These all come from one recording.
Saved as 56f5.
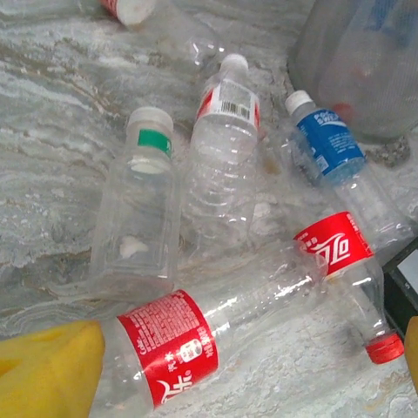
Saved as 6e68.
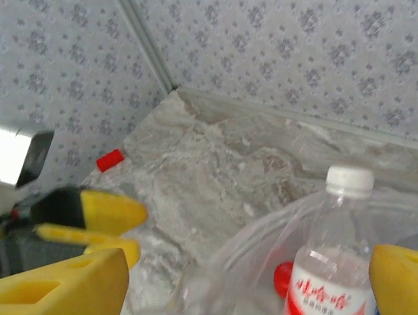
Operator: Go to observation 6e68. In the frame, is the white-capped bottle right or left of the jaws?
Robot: Right
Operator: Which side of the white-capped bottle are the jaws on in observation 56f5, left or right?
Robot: Right
